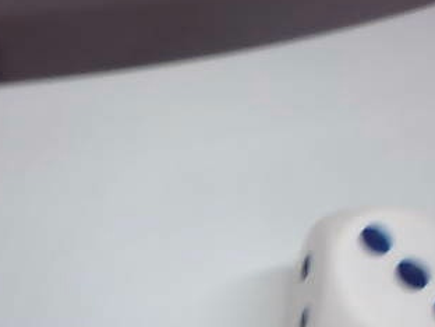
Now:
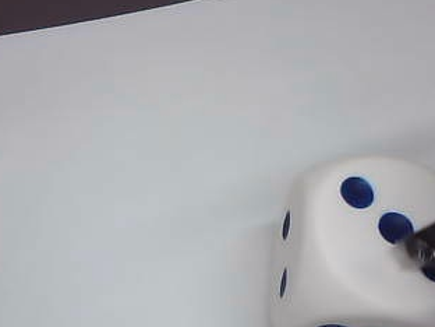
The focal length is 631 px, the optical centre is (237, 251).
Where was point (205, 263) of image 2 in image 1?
[226, 300]
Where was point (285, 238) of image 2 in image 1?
[305, 278]
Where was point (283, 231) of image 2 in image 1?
[303, 273]
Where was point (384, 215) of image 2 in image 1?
[403, 261]
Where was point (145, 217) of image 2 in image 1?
[170, 255]
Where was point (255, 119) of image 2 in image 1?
[273, 165]
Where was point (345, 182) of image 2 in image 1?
[366, 228]
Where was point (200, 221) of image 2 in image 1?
[221, 260]
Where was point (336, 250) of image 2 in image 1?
[358, 291]
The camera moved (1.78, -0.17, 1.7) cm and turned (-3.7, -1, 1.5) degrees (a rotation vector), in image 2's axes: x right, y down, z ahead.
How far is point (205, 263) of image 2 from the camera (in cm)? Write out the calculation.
In image 1: (226, 300)
Lens distortion: small
With the camera's turn undone = (226, 300) rotated by (3.7, 1, -1.5) degrees = (238, 259)
Disparity in x = 238 - 205 = 33 px
Pixels from centre = 238 - 237 = 1 px
Depth = (focal length × move right - pixels from centre × move ahead) / disparity = (631 × 1.78 - 1 × 1.7) / 33 = (1123.18 - 1.7) / 33 = 1121.48 / 33 = 34.0 cm
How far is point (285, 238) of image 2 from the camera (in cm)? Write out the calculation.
In image 1: (305, 278)
Lens distortion: small
With the camera's turn undone = (305, 278) rotated by (3.7, 1, -1.5) degrees = (316, 235)
Disparity in x = 316 - 285 = 31 px
Pixels from centre = 316 - 237 = 79 px
Depth = (focal length × move right - pixels from centre × move ahead) / disparity = (631 × 1.78 - 79 × 1.7) / 31 = (1123.18 - 134.3) / 31 = 988.88 / 31 = 31.9 cm
